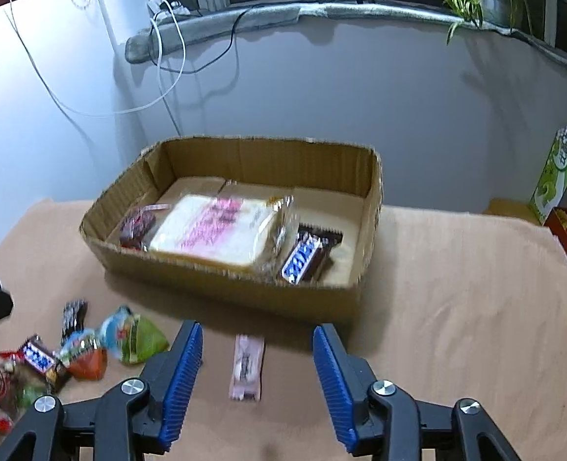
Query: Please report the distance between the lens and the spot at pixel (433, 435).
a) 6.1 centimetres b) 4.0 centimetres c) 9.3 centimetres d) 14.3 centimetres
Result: a)
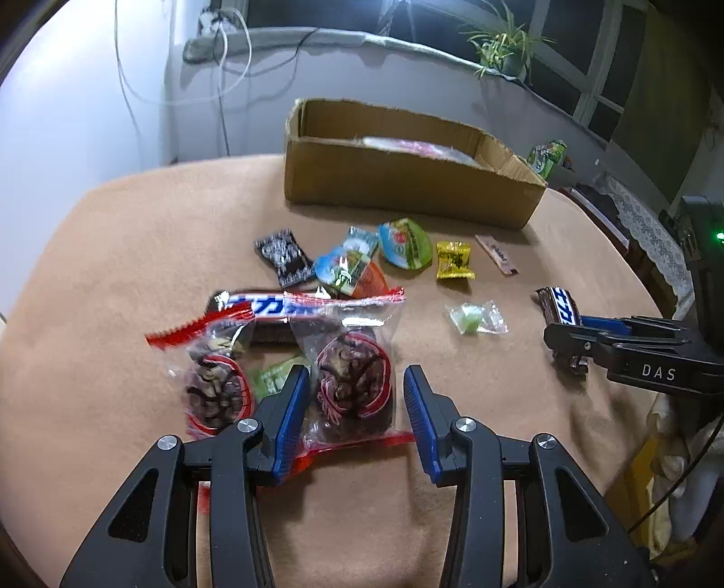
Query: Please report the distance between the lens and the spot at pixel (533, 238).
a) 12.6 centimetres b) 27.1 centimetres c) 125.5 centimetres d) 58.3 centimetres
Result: b)
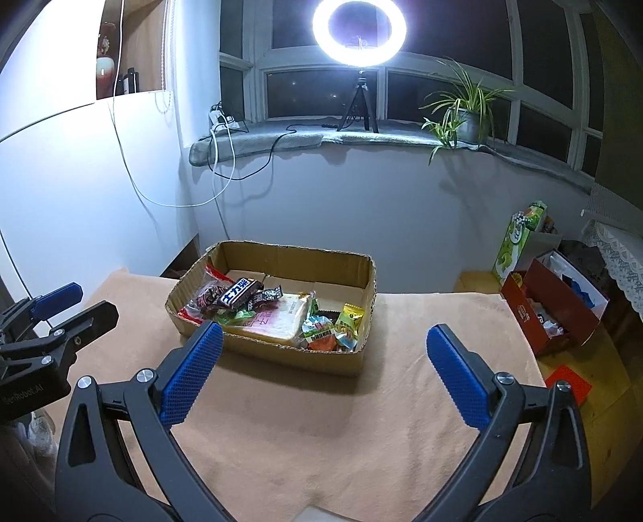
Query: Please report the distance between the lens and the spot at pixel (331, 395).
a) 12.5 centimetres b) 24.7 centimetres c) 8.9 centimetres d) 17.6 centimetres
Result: b)
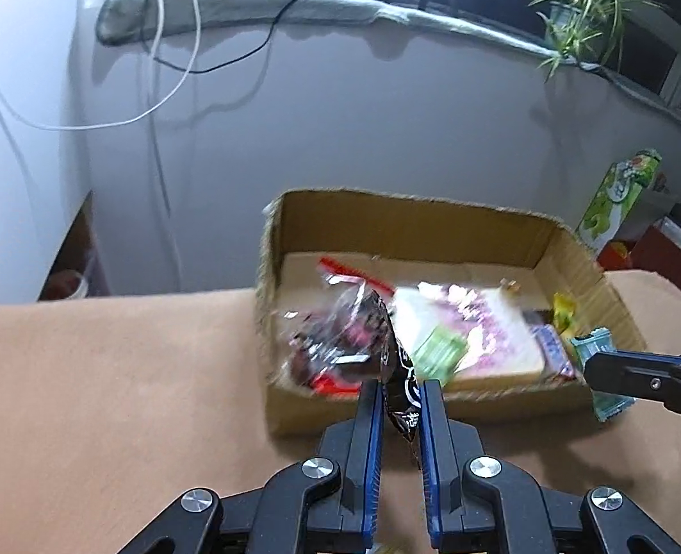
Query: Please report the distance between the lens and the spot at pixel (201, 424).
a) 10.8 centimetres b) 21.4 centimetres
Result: b)
